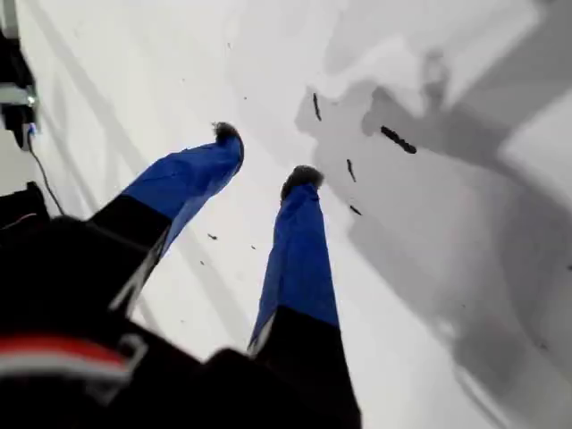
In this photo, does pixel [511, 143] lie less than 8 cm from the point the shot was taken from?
No.
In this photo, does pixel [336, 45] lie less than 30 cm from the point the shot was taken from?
Yes.
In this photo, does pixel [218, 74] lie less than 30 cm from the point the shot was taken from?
Yes.
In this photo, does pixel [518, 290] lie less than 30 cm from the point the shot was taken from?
Yes.
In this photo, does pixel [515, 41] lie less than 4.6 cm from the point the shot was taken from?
No.
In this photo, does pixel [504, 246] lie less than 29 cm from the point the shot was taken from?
Yes.
